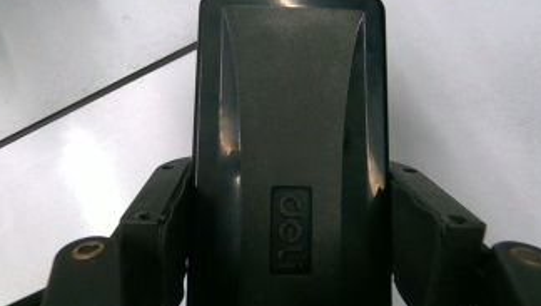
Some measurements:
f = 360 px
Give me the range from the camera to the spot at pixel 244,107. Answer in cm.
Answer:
Estimated at 8.0 centimetres.
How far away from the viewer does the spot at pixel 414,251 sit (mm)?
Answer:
Maybe 71 millimetres.
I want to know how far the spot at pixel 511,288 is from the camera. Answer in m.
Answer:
It's roughly 0.055 metres from the lens.
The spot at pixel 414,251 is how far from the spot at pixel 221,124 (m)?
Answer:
Straight line: 0.047 metres.
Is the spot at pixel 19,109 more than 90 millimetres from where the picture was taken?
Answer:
Yep
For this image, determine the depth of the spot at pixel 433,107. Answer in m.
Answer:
Approximately 0.159 metres.
